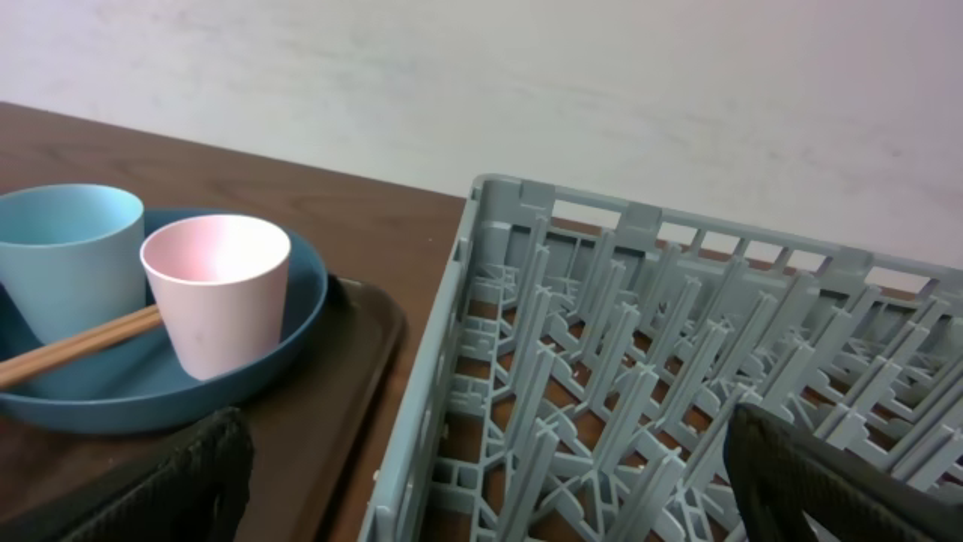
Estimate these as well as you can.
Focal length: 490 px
Q: For this image, determine the depth of the light-blue cup near x=71, y=225.
(A) 46.1 centimeters
(B) 70.8 centimeters
(C) 30.0 centimeters
A: (C) 30.0 centimeters
Q: Do we move right or left to line up with the dark-blue plate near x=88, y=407?
(A) right
(B) left
A: (B) left
Q: need to line the fingers up with the pink cup near x=215, y=256, which way, left or right?
(A) left
(B) right
A: (A) left
Q: What's the fingertip-to-target distance if the target is the brown serving tray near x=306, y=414?
(A) 22.8 centimeters
(B) 47.0 centimeters
A: (A) 22.8 centimeters
Q: Do we move right or left to line up with the light-blue cup near x=71, y=225?
(A) right
(B) left
A: (B) left
Q: How far in front of the tool tip does the pink cup near x=215, y=256 sit along the tool axis, ignoring sideways offset?
(A) 20.8 centimeters
(B) 34.9 centimeters
(C) 58.4 centimeters
A: (A) 20.8 centimeters
